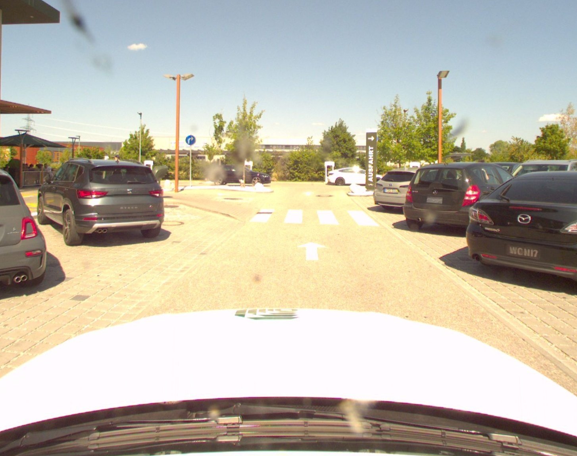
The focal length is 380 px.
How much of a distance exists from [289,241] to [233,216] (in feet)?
13.2

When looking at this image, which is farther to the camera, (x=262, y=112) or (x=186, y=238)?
(x=262, y=112)

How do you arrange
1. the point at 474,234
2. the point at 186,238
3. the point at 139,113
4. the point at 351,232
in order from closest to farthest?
the point at 474,234
the point at 186,238
the point at 351,232
the point at 139,113

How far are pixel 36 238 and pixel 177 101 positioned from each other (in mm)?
15455

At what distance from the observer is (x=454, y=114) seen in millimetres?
19895

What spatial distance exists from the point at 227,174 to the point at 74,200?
62.8ft

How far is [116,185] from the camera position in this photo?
685 cm

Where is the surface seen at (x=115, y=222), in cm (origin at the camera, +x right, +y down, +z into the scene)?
(-318, -11, 690)

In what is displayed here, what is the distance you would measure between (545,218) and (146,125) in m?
41.1

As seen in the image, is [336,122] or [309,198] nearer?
[309,198]

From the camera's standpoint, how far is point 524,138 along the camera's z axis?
54420 millimetres

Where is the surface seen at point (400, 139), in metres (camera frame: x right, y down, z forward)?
(5.75, -4.58, 19.98)

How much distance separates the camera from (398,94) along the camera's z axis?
66.0 feet

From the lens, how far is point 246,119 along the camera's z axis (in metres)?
20.8

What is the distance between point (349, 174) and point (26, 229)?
27.3 meters

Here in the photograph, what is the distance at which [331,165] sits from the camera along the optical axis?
3478 centimetres

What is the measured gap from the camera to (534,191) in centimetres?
581

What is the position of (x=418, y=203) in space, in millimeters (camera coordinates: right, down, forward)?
(2838, -565, 8797)

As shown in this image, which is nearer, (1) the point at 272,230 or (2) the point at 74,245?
(2) the point at 74,245

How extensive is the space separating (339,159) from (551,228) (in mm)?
32694

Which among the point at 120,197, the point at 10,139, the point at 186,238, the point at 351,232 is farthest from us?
the point at 10,139

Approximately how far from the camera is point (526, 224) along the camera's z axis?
496 cm

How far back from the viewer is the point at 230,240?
810cm
